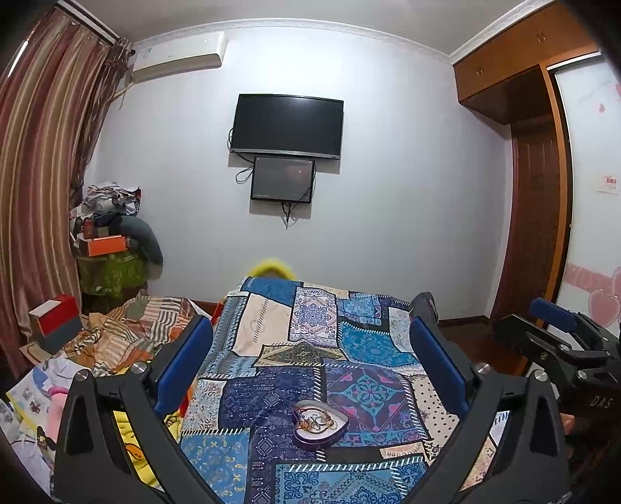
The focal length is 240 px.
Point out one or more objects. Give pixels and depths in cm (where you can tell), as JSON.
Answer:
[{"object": "purple heart-shaped jewelry box", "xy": [321, 423], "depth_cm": 33.0}, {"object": "blue patchwork cloth", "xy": [271, 395], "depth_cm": 39.5}, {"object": "cluttered stand", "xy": [113, 248], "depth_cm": 111.4}, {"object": "TV", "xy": [287, 126], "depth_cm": 142.3}, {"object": "red box", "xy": [54, 321]}]

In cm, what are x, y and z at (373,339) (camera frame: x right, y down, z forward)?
(22.9, 33.2, 82.4)

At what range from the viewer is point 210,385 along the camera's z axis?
0.434 metres

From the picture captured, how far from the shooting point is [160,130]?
1403 millimetres

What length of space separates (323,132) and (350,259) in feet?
2.996

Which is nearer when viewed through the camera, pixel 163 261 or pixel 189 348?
pixel 189 348

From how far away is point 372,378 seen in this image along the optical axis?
0.477 meters

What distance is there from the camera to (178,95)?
1.361 metres

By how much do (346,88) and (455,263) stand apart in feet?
5.472

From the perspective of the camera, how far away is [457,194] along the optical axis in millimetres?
1671

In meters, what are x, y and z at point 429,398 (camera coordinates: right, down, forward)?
(0.265, 0.334, 0.411)

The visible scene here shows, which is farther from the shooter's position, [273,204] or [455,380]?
[273,204]

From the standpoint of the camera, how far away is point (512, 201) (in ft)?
5.387

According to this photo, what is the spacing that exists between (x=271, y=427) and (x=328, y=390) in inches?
5.79

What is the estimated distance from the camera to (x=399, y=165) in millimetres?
1597

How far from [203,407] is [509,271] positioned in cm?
243.6

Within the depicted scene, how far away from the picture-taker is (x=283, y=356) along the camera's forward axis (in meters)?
0.586

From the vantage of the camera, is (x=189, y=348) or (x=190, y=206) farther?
(x=190, y=206)
